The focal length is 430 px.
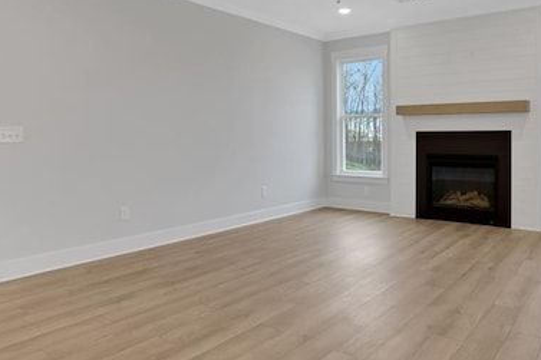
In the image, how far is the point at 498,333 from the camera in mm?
2468

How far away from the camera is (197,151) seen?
517 centimetres

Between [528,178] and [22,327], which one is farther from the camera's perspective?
[528,178]

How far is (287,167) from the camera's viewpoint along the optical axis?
20.9 ft

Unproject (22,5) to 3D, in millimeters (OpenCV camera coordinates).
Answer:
(-2063, -1483, 3748)

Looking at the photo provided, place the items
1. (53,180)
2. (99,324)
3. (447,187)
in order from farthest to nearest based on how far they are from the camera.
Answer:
(447,187), (53,180), (99,324)

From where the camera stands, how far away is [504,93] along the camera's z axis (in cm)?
512

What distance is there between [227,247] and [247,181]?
51.9 inches

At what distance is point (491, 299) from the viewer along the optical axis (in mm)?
2981

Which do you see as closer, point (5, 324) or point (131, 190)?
point (5, 324)

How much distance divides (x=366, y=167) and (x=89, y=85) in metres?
4.18

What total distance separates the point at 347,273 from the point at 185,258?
1.58 metres

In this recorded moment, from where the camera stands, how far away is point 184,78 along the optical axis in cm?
496

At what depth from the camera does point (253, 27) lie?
224 inches

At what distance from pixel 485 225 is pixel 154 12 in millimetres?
4710

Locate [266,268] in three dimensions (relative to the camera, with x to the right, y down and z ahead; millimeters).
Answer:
(-20, 763, 3893)

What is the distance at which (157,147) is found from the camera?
479 cm

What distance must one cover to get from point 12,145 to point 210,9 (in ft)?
8.54

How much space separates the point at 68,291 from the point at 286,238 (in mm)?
2235

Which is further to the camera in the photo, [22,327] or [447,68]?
[447,68]

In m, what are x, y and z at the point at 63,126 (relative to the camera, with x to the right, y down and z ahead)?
(-1.83, -0.50, 4.08)

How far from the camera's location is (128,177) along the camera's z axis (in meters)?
4.58

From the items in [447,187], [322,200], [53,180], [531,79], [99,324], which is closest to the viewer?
[99,324]
